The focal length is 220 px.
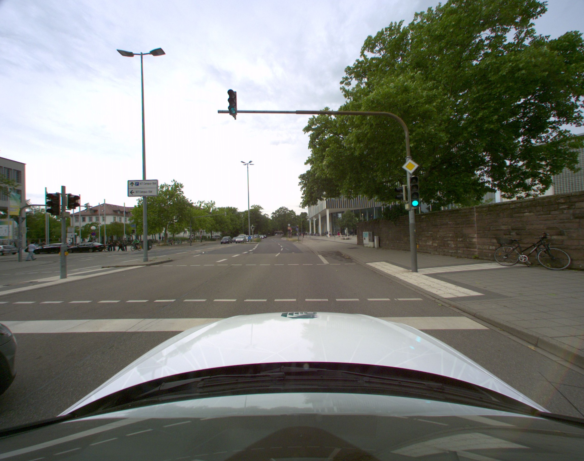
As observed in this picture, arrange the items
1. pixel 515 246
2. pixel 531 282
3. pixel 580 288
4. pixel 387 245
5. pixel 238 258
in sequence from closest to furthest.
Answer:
pixel 580 288
pixel 531 282
pixel 515 246
pixel 238 258
pixel 387 245

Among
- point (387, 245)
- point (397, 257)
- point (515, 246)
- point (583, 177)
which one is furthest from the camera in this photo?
point (583, 177)

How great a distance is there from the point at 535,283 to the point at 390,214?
34.6 feet

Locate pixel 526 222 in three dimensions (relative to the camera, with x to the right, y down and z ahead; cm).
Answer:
(795, -21, 754)

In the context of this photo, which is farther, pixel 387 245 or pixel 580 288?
pixel 387 245

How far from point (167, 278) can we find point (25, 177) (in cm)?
7163

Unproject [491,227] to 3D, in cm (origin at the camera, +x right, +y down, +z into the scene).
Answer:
(782, -8, 877)

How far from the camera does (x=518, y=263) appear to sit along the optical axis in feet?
25.4

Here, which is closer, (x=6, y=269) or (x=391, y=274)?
(x=391, y=274)

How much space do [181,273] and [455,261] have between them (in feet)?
36.7

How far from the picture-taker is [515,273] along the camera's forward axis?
640 cm

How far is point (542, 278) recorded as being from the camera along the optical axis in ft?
18.8

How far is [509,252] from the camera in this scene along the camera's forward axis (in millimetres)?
7902

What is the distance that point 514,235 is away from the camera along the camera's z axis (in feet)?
26.0

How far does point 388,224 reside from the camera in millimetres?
16459

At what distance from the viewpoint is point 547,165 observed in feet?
43.2

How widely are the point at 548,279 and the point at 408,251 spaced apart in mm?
7773

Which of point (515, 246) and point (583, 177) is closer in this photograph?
point (515, 246)

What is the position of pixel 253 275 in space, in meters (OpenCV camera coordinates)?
(-1.54, 1.67, 7.91)

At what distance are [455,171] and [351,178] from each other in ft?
40.1

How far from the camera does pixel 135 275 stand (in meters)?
8.47

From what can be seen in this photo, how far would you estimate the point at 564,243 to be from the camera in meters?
6.58

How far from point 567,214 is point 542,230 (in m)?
0.75
